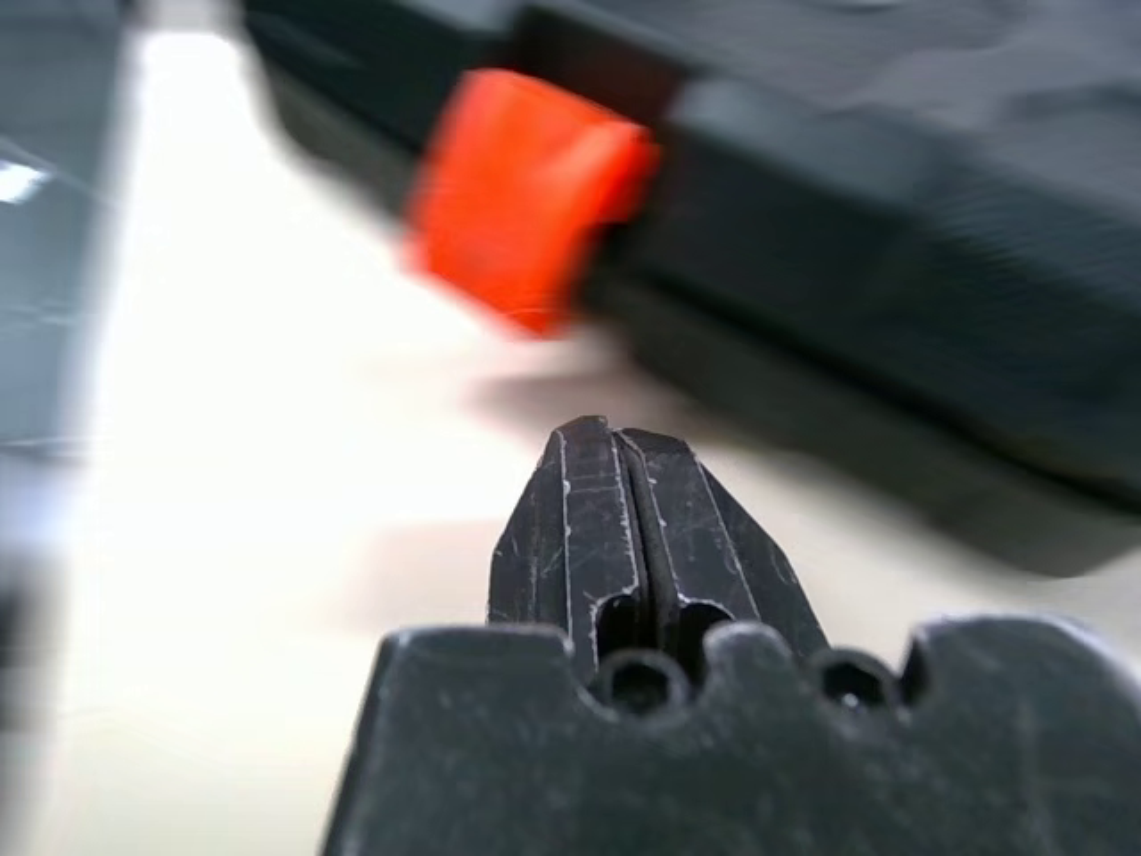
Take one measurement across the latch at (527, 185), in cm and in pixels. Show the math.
True size ≈ 3.7 cm
Opposite edges: (471, 299), (573, 93)
Size in pixels = √((573 − 471)² + (299 − 93)²) = 230 px
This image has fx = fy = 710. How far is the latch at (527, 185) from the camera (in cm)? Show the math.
Distance from the camera = focal length × true size ÷ size in pixels = 710 × 3.7 ÷ 230 = 11.4 cm
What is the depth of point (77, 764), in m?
0.086
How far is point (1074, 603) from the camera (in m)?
0.126
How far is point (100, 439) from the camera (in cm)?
11.7
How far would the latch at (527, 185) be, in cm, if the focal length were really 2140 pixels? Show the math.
Distance from the camera = focal length × true size ÷ size in pixels = 2140 × 3.7 ÷ 230 = 34.4 cm
